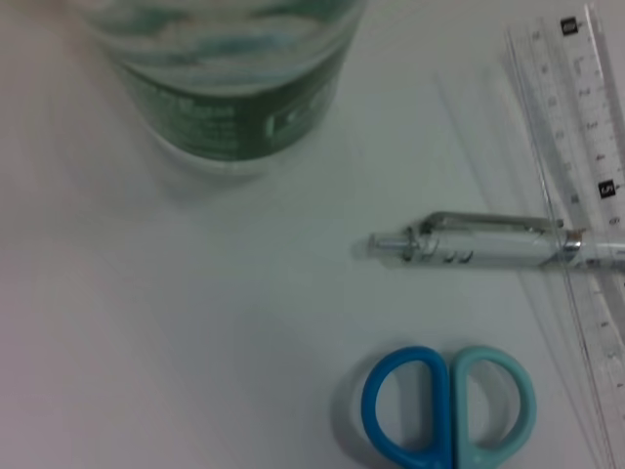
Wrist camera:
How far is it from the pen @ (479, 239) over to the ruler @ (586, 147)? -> about 5 cm
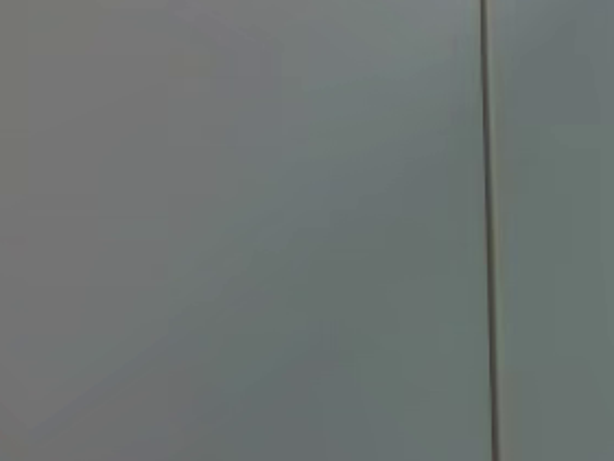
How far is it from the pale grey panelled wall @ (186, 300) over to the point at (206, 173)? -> about 5 cm
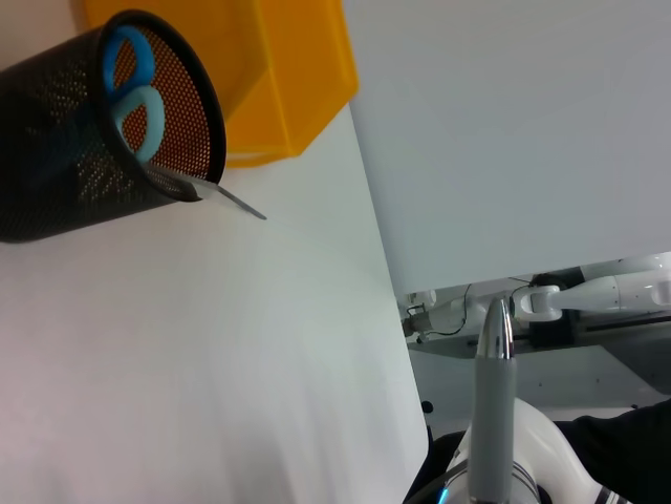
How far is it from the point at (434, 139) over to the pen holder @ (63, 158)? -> about 56 cm
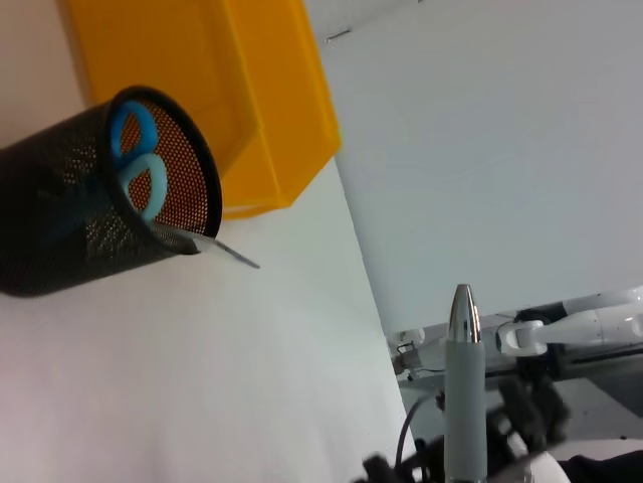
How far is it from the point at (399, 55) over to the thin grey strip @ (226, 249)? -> about 40 cm
